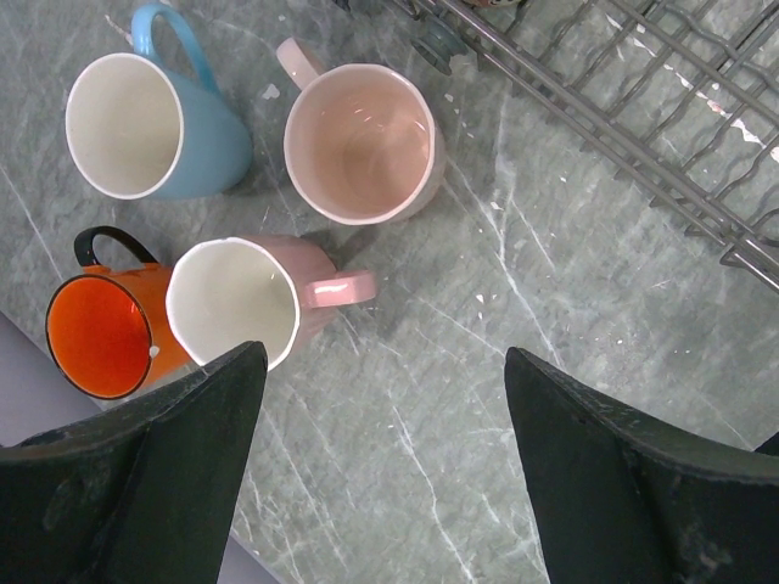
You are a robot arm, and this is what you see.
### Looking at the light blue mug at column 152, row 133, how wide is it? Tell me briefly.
I'd put it at 4.3 inches.

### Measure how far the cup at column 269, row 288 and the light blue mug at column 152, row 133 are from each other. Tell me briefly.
5.5 inches

